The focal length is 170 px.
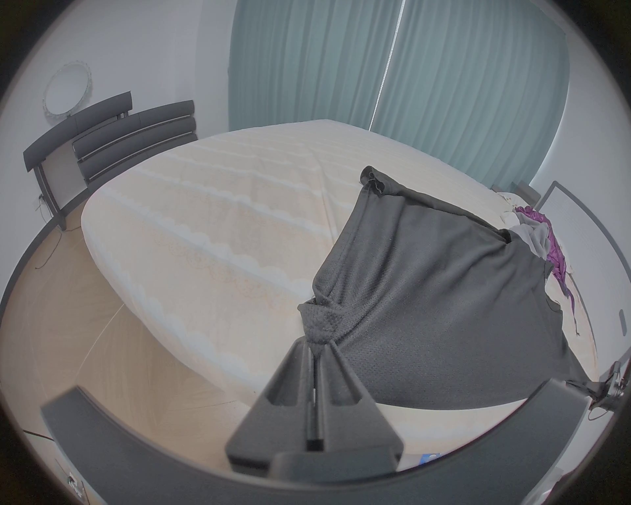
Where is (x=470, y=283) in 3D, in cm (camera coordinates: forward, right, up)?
(15.0, 17.7, -3.5)

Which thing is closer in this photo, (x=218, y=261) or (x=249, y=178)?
(x=218, y=261)

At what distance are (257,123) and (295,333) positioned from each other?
2154 millimetres

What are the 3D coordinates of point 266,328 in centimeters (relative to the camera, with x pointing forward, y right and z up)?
(11.3, -3.4, -5.4)

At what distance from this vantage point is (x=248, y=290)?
0.425 feet

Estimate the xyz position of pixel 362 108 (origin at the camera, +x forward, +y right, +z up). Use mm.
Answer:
(1168, 406, 1240)

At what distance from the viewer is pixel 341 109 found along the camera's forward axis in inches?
48.54

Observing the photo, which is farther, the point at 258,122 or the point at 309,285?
the point at 258,122

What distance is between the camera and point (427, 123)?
104.7 centimetres

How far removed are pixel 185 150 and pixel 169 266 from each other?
36.1 cm

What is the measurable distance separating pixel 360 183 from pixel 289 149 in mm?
205

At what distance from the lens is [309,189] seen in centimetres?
24.6

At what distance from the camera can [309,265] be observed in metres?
0.155

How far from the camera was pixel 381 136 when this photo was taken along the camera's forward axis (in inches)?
38.12

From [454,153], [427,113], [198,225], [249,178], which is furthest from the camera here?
[454,153]

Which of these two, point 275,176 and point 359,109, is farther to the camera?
point 359,109

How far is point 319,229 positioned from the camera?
190mm

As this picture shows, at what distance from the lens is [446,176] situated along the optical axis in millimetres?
586

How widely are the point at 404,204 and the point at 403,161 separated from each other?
1.320 feet

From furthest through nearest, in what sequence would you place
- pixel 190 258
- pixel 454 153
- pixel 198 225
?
pixel 454 153, pixel 198 225, pixel 190 258

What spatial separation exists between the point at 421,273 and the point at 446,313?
4.5 centimetres

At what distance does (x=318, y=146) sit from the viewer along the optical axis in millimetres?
432

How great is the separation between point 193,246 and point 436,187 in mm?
564
